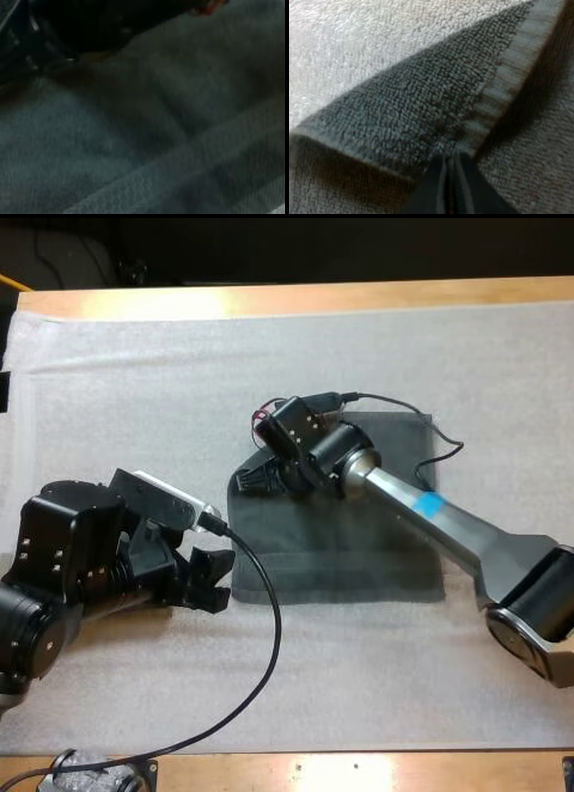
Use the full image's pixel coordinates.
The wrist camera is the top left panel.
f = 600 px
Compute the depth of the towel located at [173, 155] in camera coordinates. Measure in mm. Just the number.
382

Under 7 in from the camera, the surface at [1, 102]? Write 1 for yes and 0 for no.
0

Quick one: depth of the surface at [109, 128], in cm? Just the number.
38.0

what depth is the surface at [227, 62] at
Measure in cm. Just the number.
41.3

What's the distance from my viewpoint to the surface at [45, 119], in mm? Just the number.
376

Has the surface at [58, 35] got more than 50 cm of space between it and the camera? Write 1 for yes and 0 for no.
0

